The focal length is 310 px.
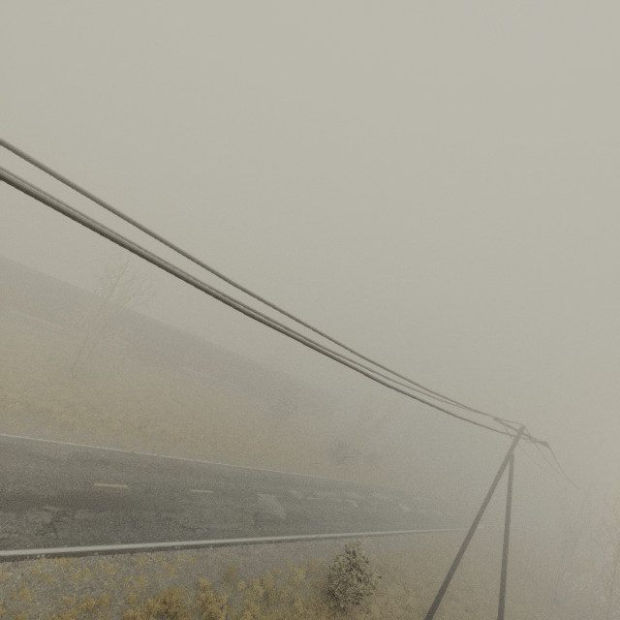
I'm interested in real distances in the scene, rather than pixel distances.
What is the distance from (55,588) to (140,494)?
5636 millimetres

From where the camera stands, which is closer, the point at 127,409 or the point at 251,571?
the point at 251,571

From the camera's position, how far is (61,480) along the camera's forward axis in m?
13.9

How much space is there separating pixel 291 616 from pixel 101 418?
16.5 meters

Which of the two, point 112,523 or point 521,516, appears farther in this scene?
point 521,516

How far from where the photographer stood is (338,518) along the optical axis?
77.7 feet

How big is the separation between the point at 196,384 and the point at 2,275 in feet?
71.3

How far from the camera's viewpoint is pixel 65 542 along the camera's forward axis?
11367 millimetres

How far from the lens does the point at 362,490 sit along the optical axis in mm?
32406

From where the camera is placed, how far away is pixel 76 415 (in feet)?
66.0

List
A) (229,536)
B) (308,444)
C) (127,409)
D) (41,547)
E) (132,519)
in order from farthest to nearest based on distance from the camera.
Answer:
(308,444) → (127,409) → (229,536) → (132,519) → (41,547)

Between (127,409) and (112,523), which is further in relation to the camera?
(127,409)

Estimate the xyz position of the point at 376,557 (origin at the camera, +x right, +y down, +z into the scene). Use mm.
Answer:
(4589, 17117, 21438)

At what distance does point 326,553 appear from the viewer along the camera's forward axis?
19.0m

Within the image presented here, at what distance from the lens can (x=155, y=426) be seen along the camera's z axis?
2302 centimetres

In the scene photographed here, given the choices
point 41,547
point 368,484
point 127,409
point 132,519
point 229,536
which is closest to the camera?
point 41,547

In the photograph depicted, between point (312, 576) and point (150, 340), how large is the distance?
30.0 meters

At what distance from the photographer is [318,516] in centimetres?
2239

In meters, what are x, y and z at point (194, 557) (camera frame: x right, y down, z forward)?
(-5.16, 11.03, 13.81)

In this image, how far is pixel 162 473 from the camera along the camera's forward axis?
1819cm

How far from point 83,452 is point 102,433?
10.2 feet
